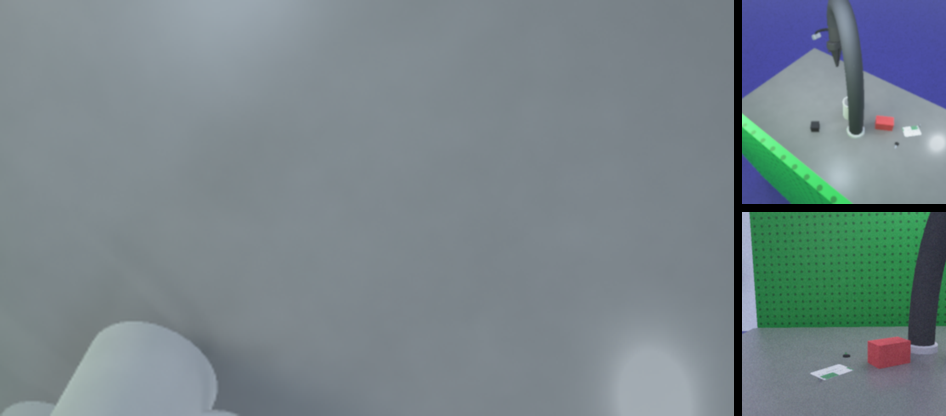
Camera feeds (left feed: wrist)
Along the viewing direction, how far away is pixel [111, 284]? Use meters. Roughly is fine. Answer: 0.39m
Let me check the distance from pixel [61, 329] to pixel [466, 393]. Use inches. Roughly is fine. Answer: 9in
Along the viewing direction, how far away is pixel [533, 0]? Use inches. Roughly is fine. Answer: 12in
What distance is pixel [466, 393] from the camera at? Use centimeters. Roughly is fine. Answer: 40cm
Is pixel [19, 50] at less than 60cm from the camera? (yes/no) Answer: Yes
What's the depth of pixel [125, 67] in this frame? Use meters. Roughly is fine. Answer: 0.33m
